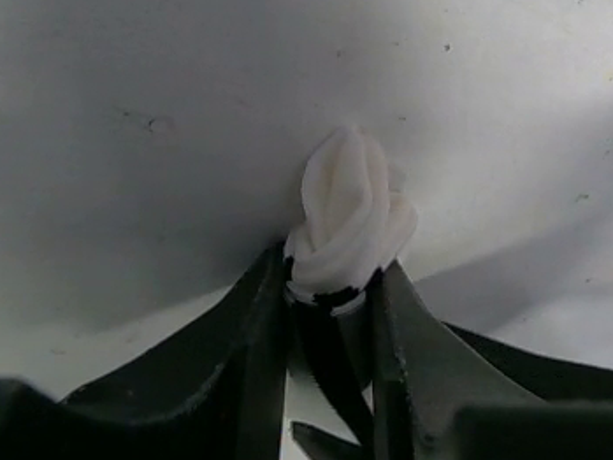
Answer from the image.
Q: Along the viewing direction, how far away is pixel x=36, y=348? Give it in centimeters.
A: Pixel x=36, y=348 sits about 13.8 centimeters away.
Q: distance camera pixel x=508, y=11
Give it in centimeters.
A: The camera is 13.3 centimeters from pixel x=508, y=11.
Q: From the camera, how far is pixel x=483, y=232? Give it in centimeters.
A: Approximately 19.3 centimeters.
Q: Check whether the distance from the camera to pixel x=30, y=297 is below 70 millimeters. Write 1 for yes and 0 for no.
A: 0
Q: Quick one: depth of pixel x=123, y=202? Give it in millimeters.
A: 122 millimeters or so.
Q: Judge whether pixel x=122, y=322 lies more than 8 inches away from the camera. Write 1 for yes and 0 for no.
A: 0
